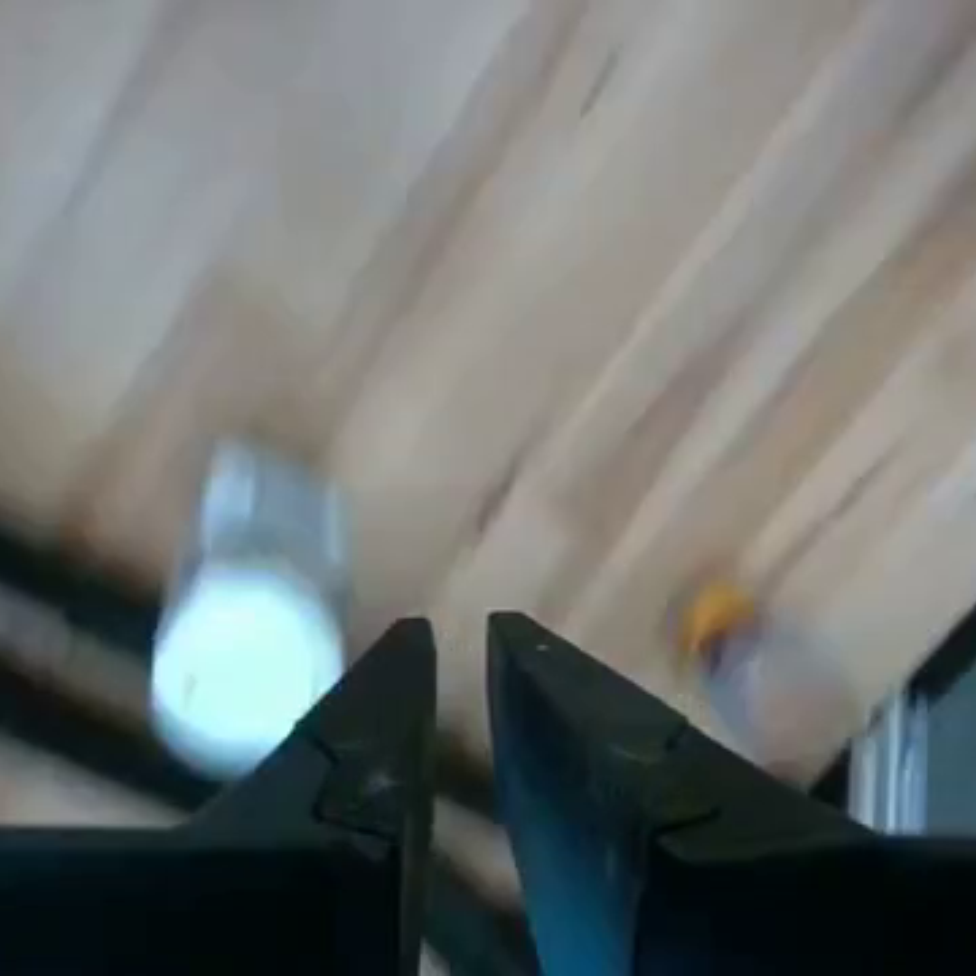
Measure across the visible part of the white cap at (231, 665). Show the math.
Physical size ≈ 5.1 cm
Edge pixels: (163, 738), (308, 584)
Size in the image = √((308 − 163)² + (738 − 584)²) = 212 px
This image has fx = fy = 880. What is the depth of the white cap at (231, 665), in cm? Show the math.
Distance = focal length × physical size / size in the image = 880 × 5.1 / 212 = 21.2 cm
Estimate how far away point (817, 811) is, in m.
0.060
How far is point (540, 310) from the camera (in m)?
0.288
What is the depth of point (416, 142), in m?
0.266
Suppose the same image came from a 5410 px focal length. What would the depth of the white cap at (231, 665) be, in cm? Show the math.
Distance = focal length × physical size / size in the image = 5410 × 5.1 / 212 = 130.1 cm
